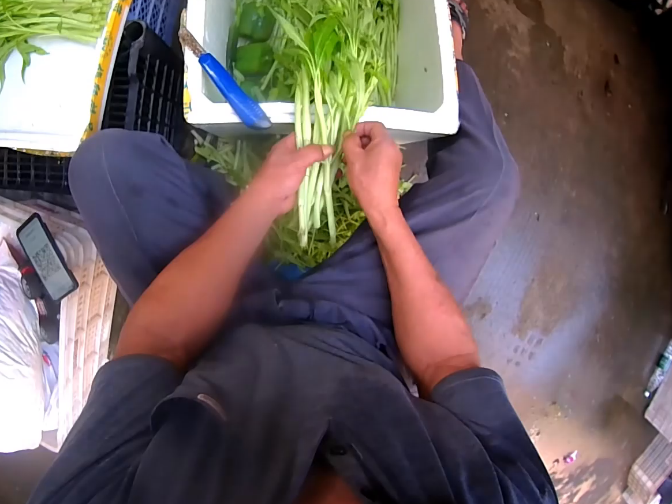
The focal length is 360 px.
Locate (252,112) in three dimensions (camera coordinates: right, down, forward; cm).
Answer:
(-11.5, -20.4, 47.9)

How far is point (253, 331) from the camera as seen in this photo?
0.374 meters

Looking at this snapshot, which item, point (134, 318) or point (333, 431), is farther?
point (134, 318)

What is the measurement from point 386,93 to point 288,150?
1.295 feet

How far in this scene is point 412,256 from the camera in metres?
0.436

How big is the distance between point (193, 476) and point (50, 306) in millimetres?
674

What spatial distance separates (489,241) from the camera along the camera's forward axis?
51.6cm

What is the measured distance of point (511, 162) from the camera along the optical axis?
496 millimetres

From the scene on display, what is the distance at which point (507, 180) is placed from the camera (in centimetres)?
48.8

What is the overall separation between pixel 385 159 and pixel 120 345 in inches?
14.90

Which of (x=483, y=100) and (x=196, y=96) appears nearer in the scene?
(x=196, y=96)

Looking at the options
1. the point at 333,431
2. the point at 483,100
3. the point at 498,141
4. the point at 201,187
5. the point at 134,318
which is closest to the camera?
the point at 333,431

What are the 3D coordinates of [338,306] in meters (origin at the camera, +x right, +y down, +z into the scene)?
(0.004, 0.071, 0.460)

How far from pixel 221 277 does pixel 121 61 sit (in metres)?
0.424

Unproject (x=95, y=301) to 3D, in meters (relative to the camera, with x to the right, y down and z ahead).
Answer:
(-0.550, 0.125, 0.680)

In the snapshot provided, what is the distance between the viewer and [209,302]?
36.5 centimetres

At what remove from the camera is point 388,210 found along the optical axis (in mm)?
444

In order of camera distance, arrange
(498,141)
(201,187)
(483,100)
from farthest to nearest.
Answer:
(483,100) → (498,141) → (201,187)

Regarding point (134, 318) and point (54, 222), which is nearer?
point (134, 318)

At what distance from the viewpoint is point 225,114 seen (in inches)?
19.18

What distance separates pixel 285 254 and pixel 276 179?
0.311m

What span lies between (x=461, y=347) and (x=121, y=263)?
442 mm

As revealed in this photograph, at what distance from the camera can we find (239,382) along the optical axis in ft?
0.907
